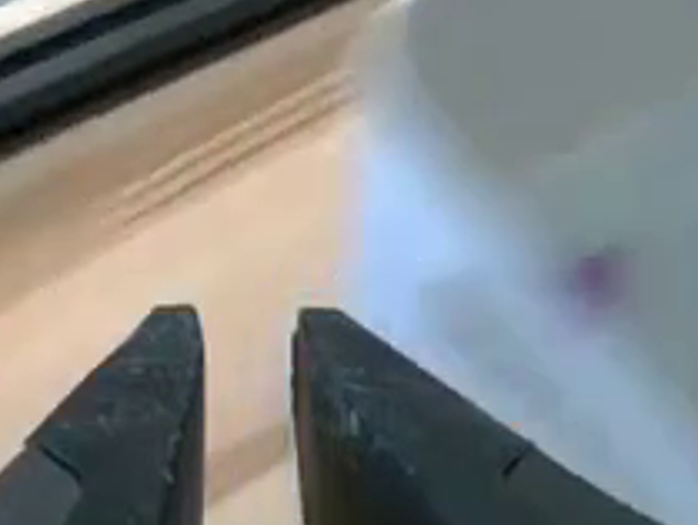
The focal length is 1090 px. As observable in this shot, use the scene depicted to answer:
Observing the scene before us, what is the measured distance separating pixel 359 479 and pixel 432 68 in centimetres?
12.7

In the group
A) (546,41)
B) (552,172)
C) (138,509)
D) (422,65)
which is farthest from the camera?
(552,172)

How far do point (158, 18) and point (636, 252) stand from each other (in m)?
0.125

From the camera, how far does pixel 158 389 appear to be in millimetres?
84

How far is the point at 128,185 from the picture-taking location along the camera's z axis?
0.252 metres

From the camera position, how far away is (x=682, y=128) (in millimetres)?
287

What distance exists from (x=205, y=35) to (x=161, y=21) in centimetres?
1.4

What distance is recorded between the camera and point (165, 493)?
0.224ft

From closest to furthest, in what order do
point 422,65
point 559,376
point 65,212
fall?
point 559,376 < point 422,65 < point 65,212

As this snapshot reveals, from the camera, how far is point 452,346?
19.0cm

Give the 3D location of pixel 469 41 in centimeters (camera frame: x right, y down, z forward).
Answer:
(2.1, -4.1, 20.3)

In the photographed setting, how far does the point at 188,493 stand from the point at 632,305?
19.1cm

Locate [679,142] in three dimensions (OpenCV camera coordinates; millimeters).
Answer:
(80, -30, 284)

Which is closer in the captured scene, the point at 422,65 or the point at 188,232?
the point at 422,65

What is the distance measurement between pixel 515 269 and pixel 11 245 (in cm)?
12.5

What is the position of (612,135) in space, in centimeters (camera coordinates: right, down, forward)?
(6.3, -3.2, 27.8)

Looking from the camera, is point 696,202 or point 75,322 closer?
point 75,322

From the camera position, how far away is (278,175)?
0.861 feet

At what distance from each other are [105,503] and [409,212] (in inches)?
4.62

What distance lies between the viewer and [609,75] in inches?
10.01

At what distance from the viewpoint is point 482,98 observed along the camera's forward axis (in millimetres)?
222

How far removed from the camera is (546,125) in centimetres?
25.3

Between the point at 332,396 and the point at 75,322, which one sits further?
the point at 75,322
